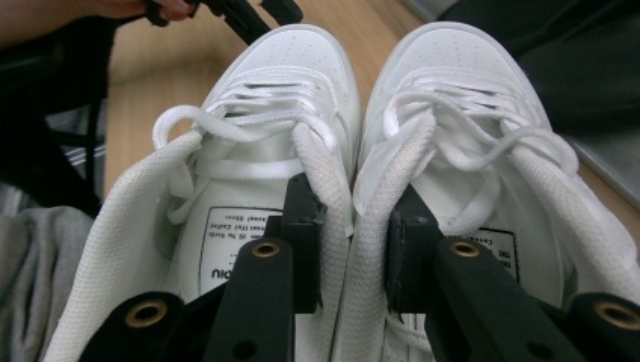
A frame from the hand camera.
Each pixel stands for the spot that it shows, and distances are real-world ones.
From pixel (130, 145) to pixel (313, 163) it is 12 inches.
Along the camera's viewing axis, pixel (154, 29) is 18 inches out.
Taking depth into account, pixel (154, 29) and pixel (27, 267) are 13 inches apart.
In camera coordinates, pixel (504, 97) has a depth of 6 inches.
From where the picture was taken, pixel (27, 267) is about 11 inches away.
Comparing pixel (313, 163) and pixel (222, 252), the smaller distance from the camera belongs to pixel (313, 163).
The estimated depth of pixel (130, 145) from the camera is 13 inches.
